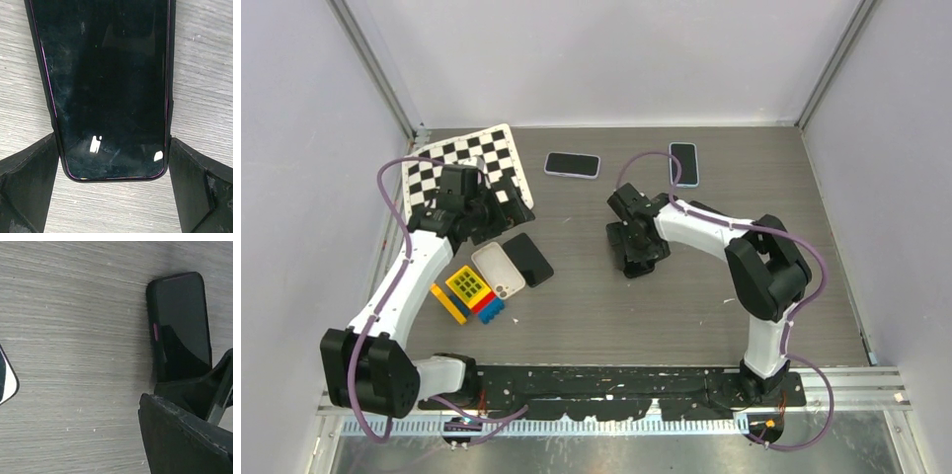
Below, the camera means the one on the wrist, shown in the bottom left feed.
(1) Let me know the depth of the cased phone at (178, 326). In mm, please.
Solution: 411mm.
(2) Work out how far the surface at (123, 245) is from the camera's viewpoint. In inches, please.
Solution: 14.0in.
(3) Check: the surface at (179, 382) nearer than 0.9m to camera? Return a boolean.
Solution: True
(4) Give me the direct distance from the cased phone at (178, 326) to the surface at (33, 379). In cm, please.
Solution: 17.3cm.
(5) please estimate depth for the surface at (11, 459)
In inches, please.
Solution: 13.0in.
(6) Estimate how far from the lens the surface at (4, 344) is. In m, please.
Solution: 0.300m.
